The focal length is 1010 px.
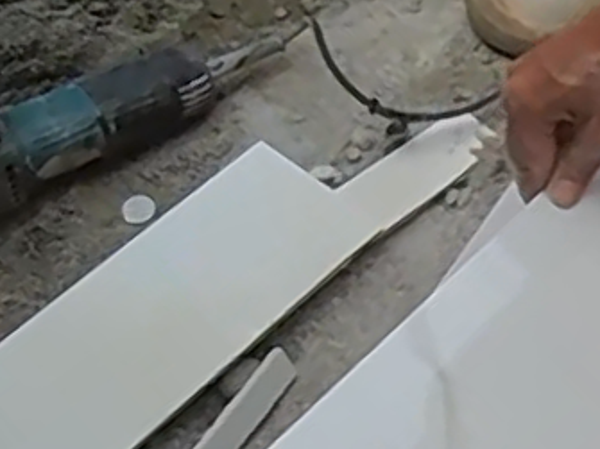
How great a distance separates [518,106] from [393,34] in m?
0.257

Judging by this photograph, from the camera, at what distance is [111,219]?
75.0 centimetres

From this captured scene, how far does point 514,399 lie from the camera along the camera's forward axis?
565 mm

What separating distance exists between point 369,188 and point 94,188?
207 millimetres

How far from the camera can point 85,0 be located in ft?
2.764

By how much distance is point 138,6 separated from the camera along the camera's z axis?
85.9 centimetres

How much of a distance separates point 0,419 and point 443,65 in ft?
1.464

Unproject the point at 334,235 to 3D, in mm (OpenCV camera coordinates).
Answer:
(21, 7, 707)

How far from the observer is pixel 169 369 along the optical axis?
0.634m

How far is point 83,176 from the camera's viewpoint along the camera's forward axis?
761mm

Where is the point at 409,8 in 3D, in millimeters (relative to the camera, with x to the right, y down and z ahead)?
(90, -184, 877)

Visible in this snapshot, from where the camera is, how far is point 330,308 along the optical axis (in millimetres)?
710

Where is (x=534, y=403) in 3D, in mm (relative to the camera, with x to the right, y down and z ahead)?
(120, 93, 566)

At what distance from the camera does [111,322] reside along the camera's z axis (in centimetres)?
65.4

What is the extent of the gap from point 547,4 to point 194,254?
0.339 m

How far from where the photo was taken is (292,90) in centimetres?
82.5

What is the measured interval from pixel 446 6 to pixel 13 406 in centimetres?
49.3

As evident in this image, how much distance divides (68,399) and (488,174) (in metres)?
0.343
